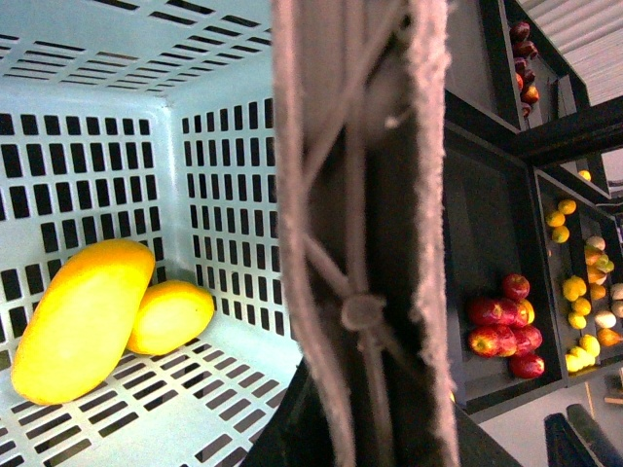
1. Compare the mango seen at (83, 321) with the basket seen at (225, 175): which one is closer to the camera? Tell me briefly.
The mango, I think.
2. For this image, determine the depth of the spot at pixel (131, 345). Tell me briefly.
I'd estimate 0.284 m.
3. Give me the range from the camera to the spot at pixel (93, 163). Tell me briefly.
Maybe 0.283 m.
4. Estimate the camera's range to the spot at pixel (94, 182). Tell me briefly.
The spot at pixel (94, 182) sits about 0.284 m away.
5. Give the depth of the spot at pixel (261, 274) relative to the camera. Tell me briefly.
Looks like 0.294 m.
